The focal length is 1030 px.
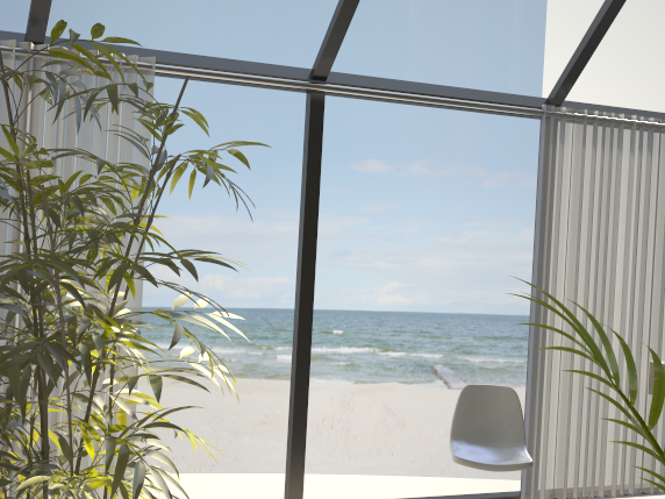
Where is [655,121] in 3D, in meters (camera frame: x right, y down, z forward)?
(1.78, -0.71, 5.69)

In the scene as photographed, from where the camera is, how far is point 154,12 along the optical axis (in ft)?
48.9

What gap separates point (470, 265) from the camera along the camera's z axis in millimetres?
15966

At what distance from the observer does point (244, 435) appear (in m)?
15.5

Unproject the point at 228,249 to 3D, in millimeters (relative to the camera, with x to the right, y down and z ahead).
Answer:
(-1555, -1, 15343)

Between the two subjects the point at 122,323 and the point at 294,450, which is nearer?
the point at 122,323

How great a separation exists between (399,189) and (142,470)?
1416 centimetres

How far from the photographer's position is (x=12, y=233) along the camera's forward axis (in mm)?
4275

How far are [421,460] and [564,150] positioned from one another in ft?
36.6

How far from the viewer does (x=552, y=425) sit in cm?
546

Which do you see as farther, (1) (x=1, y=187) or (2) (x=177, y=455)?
(2) (x=177, y=455)

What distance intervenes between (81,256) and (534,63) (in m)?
12.7

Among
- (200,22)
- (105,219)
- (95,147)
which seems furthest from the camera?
(200,22)

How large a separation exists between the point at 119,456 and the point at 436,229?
14.3 m

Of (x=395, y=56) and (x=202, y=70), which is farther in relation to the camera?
(x=395, y=56)

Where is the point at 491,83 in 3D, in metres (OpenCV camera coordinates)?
(2.46, -2.58, 15.92)

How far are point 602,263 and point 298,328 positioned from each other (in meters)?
1.75

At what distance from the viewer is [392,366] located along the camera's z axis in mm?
15864

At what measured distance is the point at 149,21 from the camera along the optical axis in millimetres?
14894

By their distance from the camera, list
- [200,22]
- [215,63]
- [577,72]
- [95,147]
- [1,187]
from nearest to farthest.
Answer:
1. [1,187]
2. [95,147]
3. [215,63]
4. [577,72]
5. [200,22]

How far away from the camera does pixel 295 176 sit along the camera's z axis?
15.5m

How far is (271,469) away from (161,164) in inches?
545

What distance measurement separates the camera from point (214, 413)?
15372 millimetres
